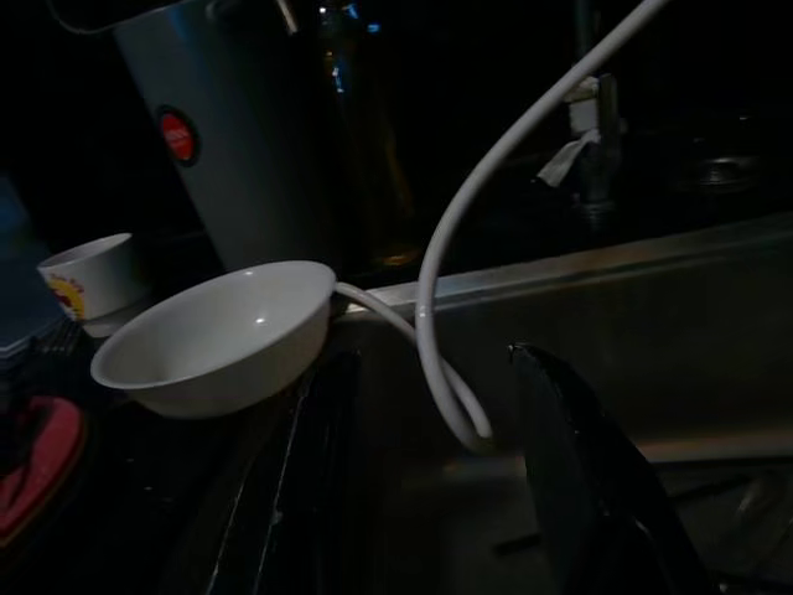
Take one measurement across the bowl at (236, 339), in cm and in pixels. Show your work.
True size: about 12.4 cm
Opposite edges: (119, 390), (330, 299)
Size in the image = sqrt((330 - 119)^2 + (390 - 299)^2) = 230 px
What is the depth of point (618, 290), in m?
0.42
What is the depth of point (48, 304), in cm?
52.4
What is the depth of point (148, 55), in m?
0.37
